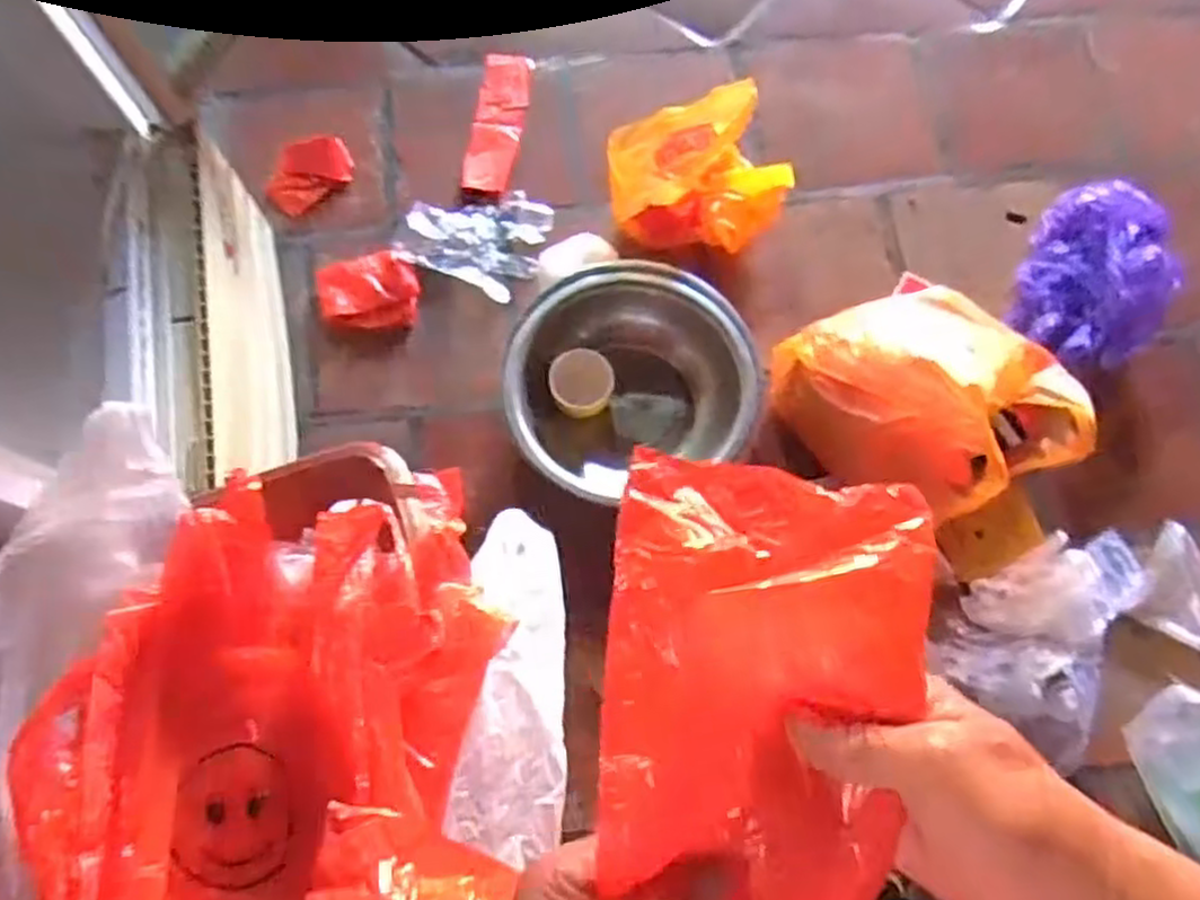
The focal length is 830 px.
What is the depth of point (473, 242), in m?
1.305
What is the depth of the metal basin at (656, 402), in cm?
119.0
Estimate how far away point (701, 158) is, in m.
1.222
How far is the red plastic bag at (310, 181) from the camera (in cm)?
136.7
